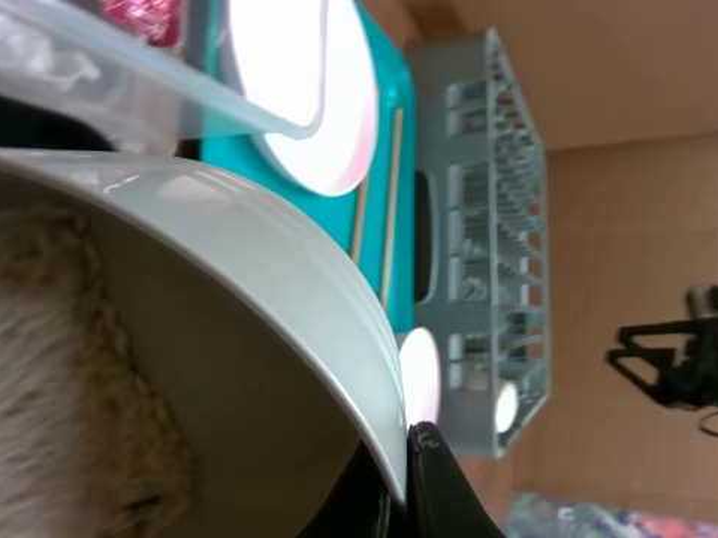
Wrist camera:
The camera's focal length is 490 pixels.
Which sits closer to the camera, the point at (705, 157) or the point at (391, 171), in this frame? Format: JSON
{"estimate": "point at (391, 171)"}

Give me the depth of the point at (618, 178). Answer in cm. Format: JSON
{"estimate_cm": 102.6}

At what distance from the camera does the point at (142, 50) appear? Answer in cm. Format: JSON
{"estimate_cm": 13.9}

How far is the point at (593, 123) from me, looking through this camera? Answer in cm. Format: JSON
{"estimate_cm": 87.8}

